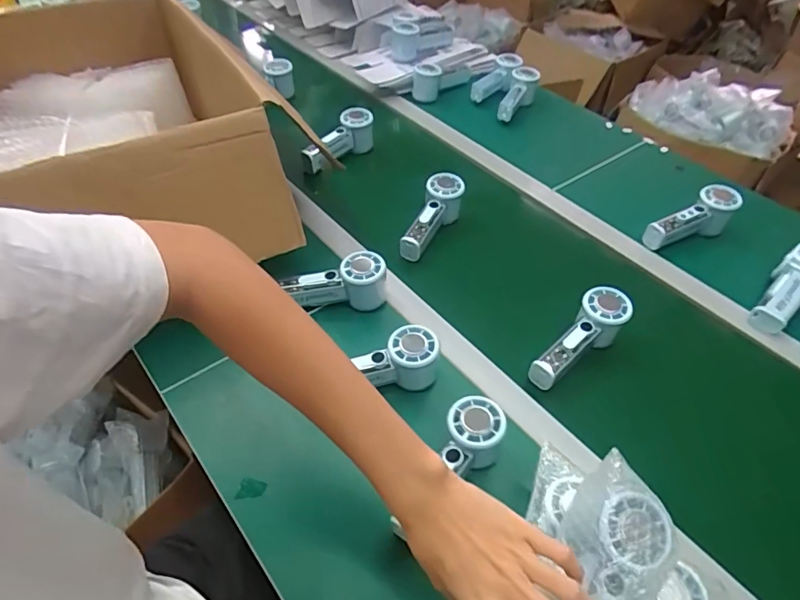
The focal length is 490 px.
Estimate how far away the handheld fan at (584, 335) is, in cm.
60.6
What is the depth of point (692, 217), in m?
0.73
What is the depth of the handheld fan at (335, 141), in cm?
87.7
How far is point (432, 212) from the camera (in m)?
0.73
